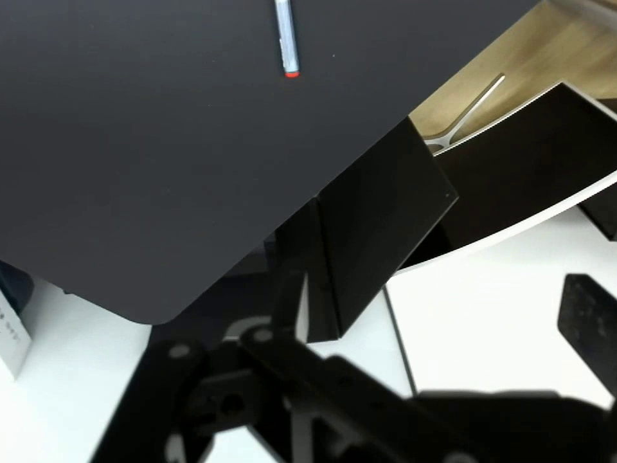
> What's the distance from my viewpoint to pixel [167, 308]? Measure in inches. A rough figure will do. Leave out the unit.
32
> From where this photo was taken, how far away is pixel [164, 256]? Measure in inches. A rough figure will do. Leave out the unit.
30
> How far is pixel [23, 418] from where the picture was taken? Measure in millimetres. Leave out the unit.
1039
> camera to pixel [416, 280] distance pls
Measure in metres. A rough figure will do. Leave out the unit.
1.23
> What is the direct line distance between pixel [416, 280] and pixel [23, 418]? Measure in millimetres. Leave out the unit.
936
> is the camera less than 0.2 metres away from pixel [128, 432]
yes
